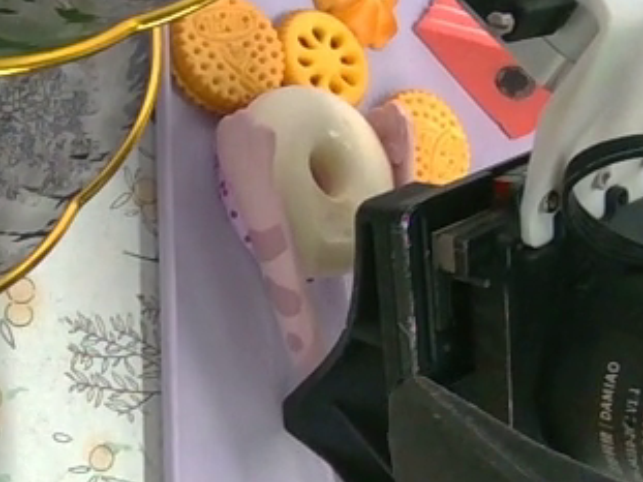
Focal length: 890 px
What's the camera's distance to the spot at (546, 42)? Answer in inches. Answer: ~8.3 in.
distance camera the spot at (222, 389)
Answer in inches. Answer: ~11.8 in.
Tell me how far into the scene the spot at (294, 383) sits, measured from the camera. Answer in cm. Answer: ~32.0 cm.
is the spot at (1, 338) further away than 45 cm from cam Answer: No.
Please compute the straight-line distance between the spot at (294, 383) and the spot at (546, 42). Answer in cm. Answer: ~15.7 cm.
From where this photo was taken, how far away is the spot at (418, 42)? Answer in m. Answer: ~0.416 m.
